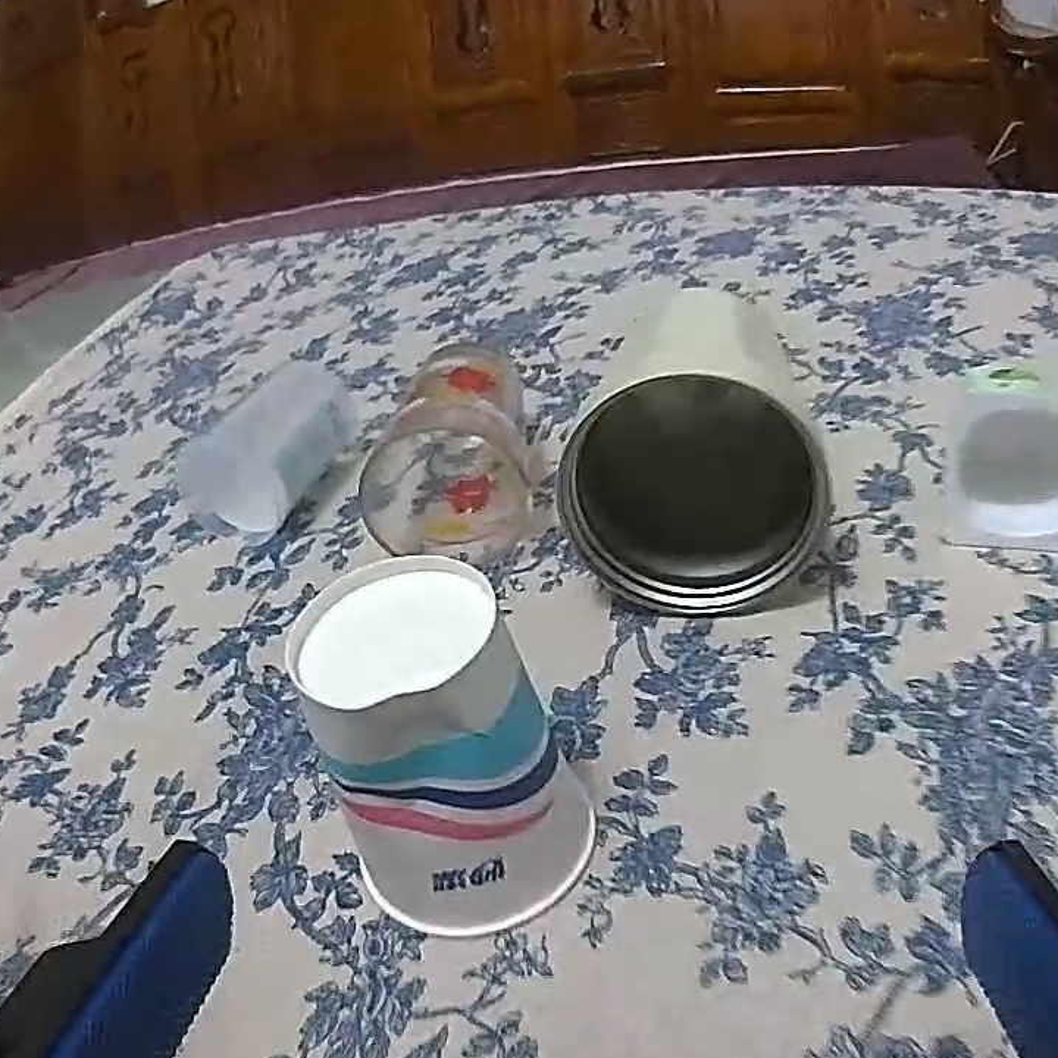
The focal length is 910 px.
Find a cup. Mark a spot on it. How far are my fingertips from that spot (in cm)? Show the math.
Where the fingertips would meet: pixel (603, 850), depth ≈ 12.9 cm
Cup: pixel (466, 814), depth ≈ 21.4 cm
Forward = object depth − fingertip depth = 21.4 − 12.9 = 8.5 cm
Right of the fingertips ≈ -3.2 cm
Down from the fingertips ≈ 1.5 cm
Total distance = √(forward² + right² + down²) = √(8.5² + (-3.2)² + 1.5²) = 9.2 cm
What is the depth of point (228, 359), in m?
0.59
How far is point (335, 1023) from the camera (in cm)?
22.1
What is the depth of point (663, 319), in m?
0.34
